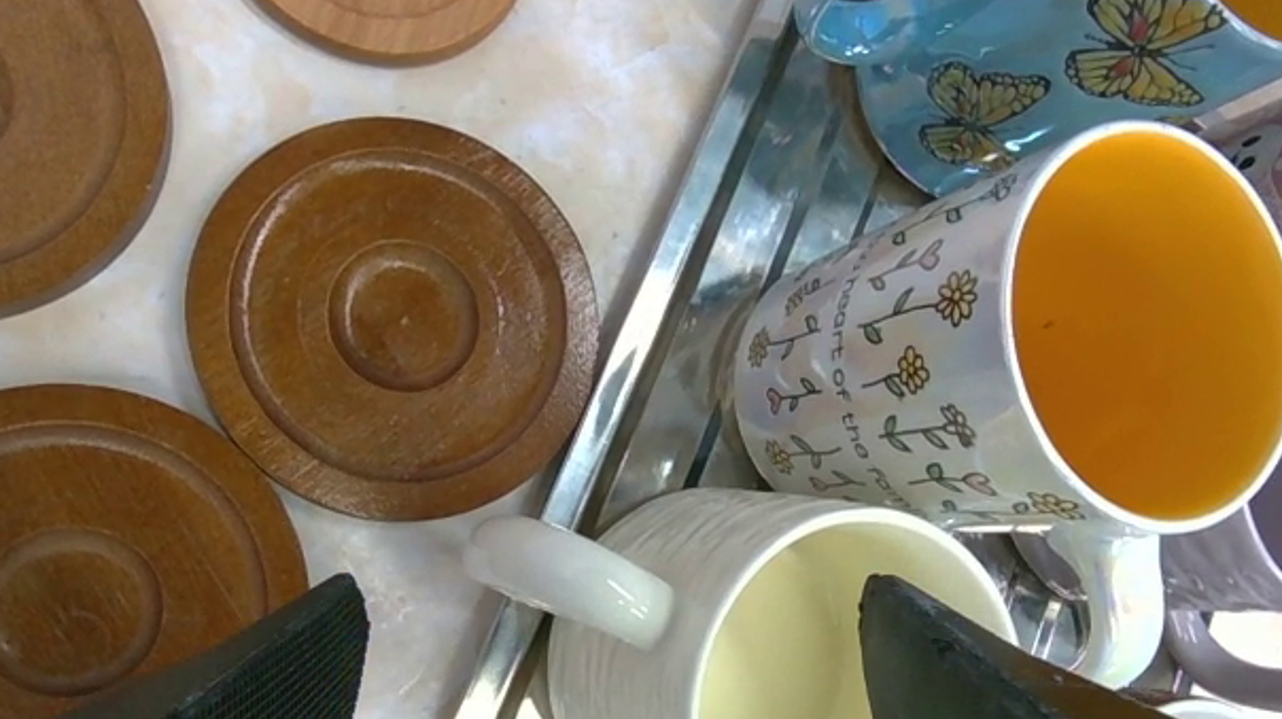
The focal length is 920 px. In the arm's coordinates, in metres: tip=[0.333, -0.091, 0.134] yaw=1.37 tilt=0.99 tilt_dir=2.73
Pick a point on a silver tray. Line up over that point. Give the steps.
Silver tray: at (792, 185)
Spot straight below the gripper: (543, 591)
Error right in the image ≈ 0.099 m
Error up in the image ≈ 0.129 m
Image right, in the arm's axes = (cos(yaw), sin(yaw)) = (cos(1.37), sin(1.37)) = (0.199, 0.980)
Image up, in the arm's axes = (-sin(yaw), cos(yaw)) = (-0.980, 0.199)
Move = error right * image right + error up * image up = 0.099 * (0.199, 0.980) + 0.129 * (-0.980, 0.199) = (-0.107, 0.123) m
Goal = tip + move = (0.333, -0.091) + (-0.107, 0.123) = (0.226, 0.032) m
Distance to move = sqrt((-0.107)^2 + 0.123^2) = 0.163 m
Lined up before the move (within 0.02 m)? 0.163 >= 0.02, so no
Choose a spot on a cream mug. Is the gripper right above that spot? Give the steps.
Cream mug: at (650, 667)
Spot straight below the gripper: (543, 591)
Error right in the image ≈ 0.024 m
Error up in the image ≈ -0.017 m
Image right, in the arm's axes = (cos(yaw), sin(yaw)) = (cos(1.37), sin(1.37)) = (0.199, 0.980)
Image up, in the arm's axes = (-sin(yaw), cos(yaw)) = (-0.980, 0.199)
Move = error right * image right + error up * image up = 0.024 * (0.199, 0.980) + (-0.017) * (-0.980, 0.199) = (0.021, 0.020) m
Goal = tip + move = (0.333, -0.091) + (0.021, 0.020) = (0.354, -0.071) m
Distance to move = sqrt(0.021^2 + 0.020^2) = 0.029 m
Lined up (within 0.02 m)? 0.029 >= 0.02, so no
